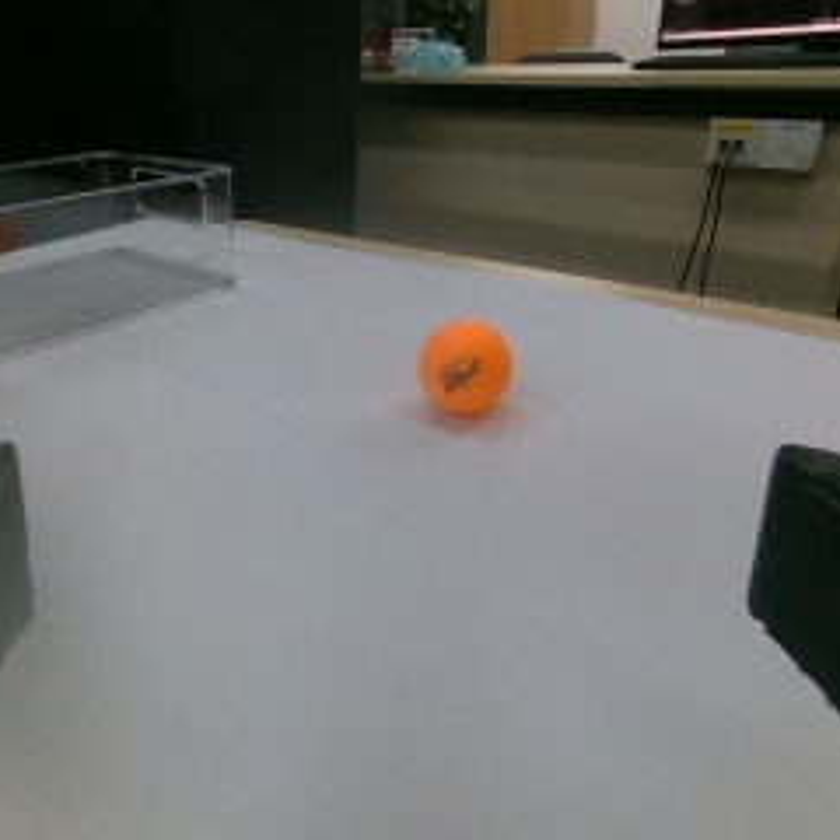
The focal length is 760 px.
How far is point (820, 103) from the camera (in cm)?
126.3
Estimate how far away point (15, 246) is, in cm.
39.4
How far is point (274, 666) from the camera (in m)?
0.204
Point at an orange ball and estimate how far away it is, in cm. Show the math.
Location: (463, 362)
Endpoints: (432, 400), (499, 333)
Apparent span = √((499 - 432)² + (400 - 333)²) = 95 px
True span ≈ 3.9 cm
Distance = focal length × true span / apparent span = 760 × 3.9 / 95 = 31.2 cm
